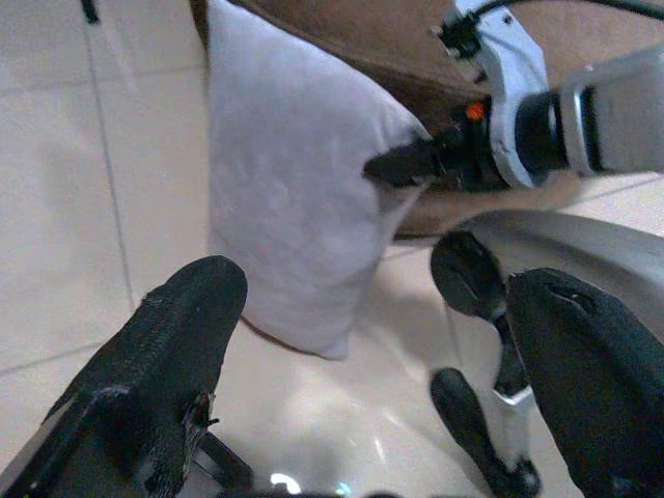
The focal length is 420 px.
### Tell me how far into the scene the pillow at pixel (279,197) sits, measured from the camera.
15.8 inches

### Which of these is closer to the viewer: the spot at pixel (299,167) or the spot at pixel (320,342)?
the spot at pixel (299,167)

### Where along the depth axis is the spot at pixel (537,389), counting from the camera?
3.5 inches

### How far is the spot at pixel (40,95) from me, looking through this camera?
30.5 inches

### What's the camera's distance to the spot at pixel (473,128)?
10.3 inches

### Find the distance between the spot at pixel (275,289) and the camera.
19.4 inches

